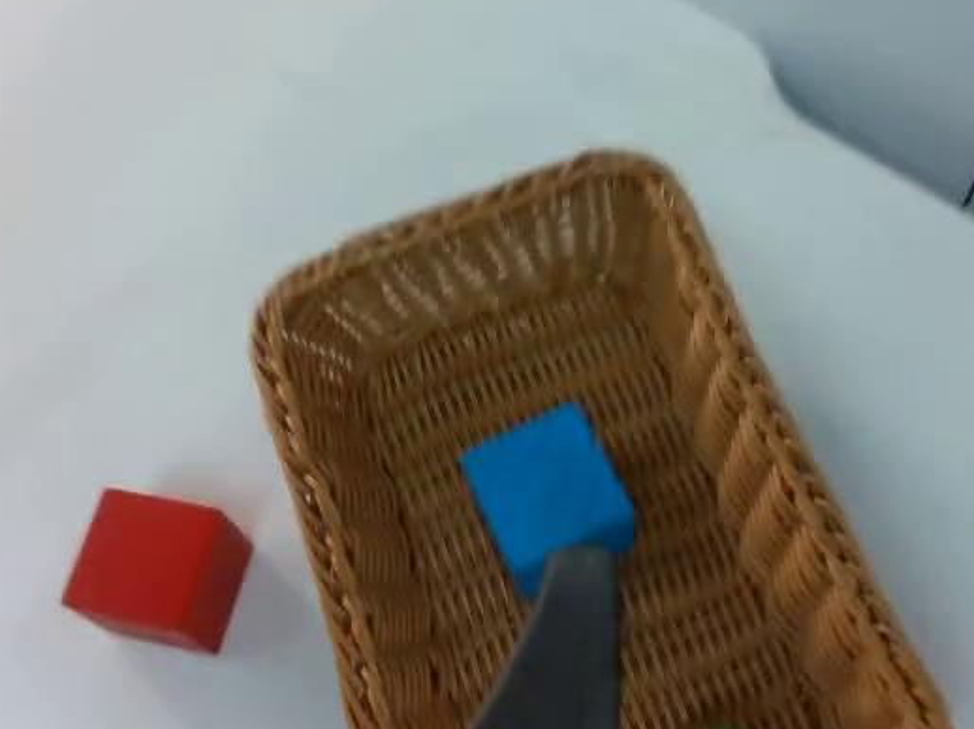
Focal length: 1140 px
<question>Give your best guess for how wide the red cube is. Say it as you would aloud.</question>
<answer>Six centimetres.</answer>
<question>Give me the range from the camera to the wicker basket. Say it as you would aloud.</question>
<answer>Fifty-two centimetres.</answer>
